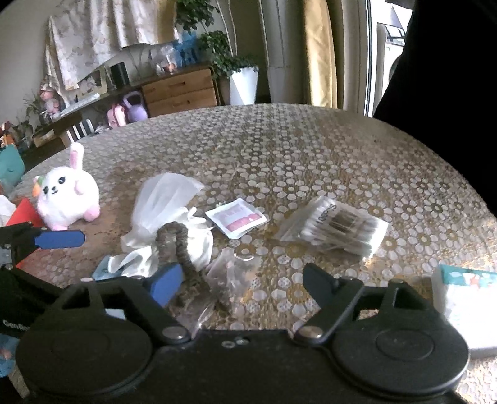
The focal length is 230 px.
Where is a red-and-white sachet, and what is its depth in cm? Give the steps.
Pixel: (236, 218)
Opposite edges: (217, 228), (254, 206)
Size in pixels = √((254 - 217)² + (228 - 206)²) = 43 px
Physical size ≈ 4.8 cm
Distance from the camera = focal length × physical size / size in pixels = 230 × 4.8 / 43 = 25.7 cm
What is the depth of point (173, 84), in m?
1.38
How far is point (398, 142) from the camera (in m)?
0.34
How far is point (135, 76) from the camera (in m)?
1.55
